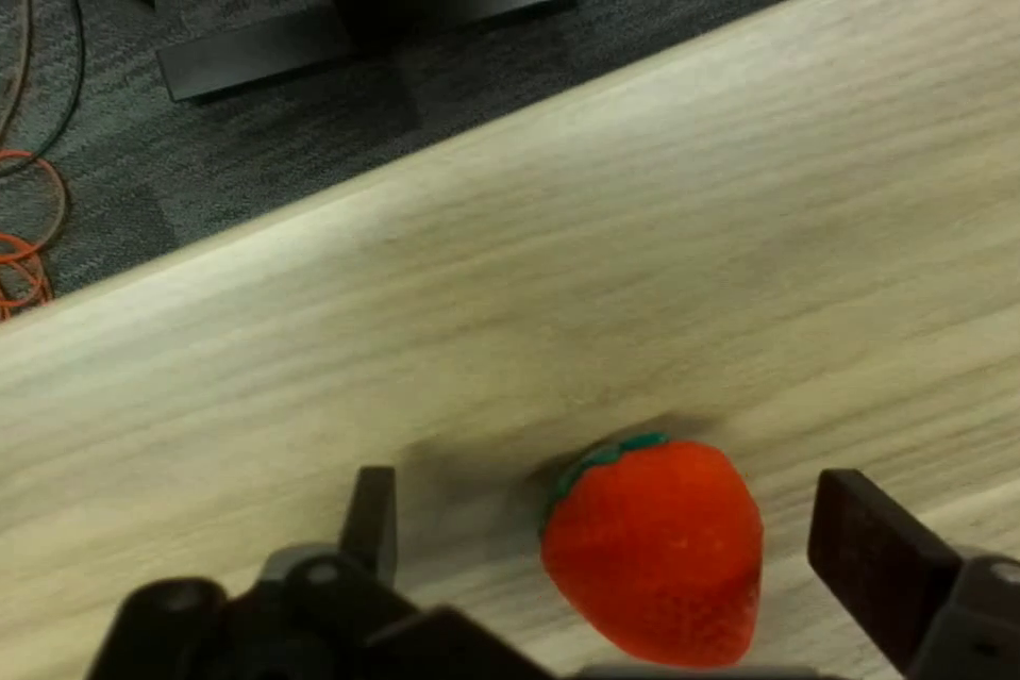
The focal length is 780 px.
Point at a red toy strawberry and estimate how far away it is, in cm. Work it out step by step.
Location: (653, 554)
Opposite edges: (542, 531), (762, 561)
Span in pixels = sqrt((762 - 542)^2 + (561 - 531)^2) = 222 px
True span ≈ 4.3 cm
Depth = focal length * true span / span in pixels = 780 * 4.3 / 222 = 15.1 cm
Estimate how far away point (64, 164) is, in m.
1.165
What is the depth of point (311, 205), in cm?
17.1
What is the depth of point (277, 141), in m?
1.168
